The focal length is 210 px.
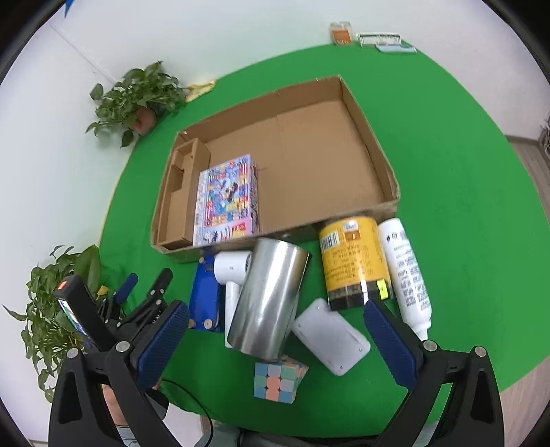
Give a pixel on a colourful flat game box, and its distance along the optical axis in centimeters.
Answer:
(226, 198), 40.8 centimeters

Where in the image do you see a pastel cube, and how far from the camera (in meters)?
[278,382], 0.246 meters

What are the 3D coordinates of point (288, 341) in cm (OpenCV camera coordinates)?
(2.0, 16.8, 31.5)

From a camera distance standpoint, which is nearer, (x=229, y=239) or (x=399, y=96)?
(x=229, y=239)

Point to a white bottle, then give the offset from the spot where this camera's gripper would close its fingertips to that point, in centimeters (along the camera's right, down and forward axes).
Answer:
[407, 271], offset (18.1, 1.0, 12.2)

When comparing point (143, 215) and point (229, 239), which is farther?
point (143, 215)

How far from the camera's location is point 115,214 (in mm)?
681

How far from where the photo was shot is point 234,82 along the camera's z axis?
723mm

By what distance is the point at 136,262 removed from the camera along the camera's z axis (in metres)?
0.518

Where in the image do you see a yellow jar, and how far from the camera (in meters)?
(354, 261), 0.257 meters

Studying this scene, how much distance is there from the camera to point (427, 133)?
35.2 cm

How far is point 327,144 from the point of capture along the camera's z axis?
41.6 cm

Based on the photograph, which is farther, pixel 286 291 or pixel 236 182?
pixel 236 182

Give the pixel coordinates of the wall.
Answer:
[298, 25]

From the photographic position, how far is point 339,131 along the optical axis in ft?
1.371

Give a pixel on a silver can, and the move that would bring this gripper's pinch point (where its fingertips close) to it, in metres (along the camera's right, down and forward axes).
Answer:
(267,299), offset (-0.011, 0.043, 0.139)

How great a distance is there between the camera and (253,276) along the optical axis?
288 millimetres

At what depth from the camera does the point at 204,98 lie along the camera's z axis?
2.495 feet

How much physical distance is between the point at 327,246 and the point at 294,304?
0.093 metres

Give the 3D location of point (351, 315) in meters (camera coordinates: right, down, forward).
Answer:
(0.117, 0.119, 0.298)

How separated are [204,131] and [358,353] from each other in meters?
0.635

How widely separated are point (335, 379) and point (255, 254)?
0.771 ft

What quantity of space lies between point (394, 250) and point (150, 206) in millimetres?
655
